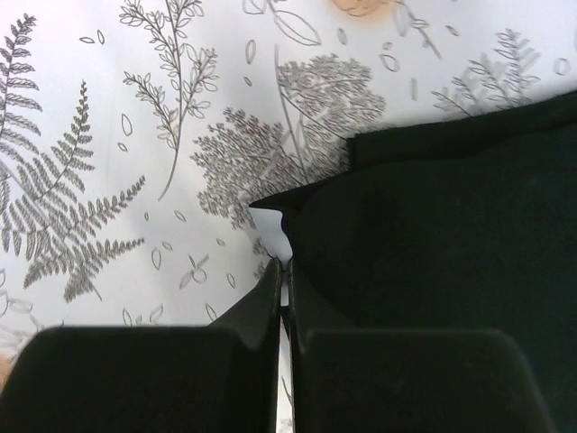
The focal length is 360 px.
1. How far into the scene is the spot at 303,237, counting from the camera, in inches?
5.6 in
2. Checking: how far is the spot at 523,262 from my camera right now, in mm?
152 mm
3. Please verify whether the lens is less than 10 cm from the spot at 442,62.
No
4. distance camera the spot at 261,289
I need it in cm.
10.8 cm
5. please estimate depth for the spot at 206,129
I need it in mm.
148 mm
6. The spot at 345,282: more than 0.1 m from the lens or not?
Yes
